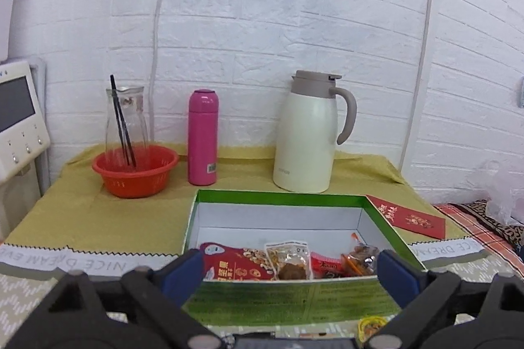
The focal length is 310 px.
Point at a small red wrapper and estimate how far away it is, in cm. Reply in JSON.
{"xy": [325, 266], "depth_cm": 40.7}
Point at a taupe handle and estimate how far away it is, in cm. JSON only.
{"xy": [350, 112], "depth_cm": 59.8}
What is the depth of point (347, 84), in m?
0.732
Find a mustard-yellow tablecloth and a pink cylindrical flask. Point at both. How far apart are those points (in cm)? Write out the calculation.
Mustard-yellow tablecloth: at (80, 210), depth ≈ 46.0 cm
Pink cylindrical flask: at (203, 137), depth ≈ 60.7 cm
Offset in the image plane ≈ 24.8 cm
Depth offset = 60.7 - 46.0 = 14.7 cm
Distance = √(offset in the image plane² + depth offset²) = √(24.8² + 14.7²) = 28.8 cm
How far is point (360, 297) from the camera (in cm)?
32.2
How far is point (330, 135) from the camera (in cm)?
64.4
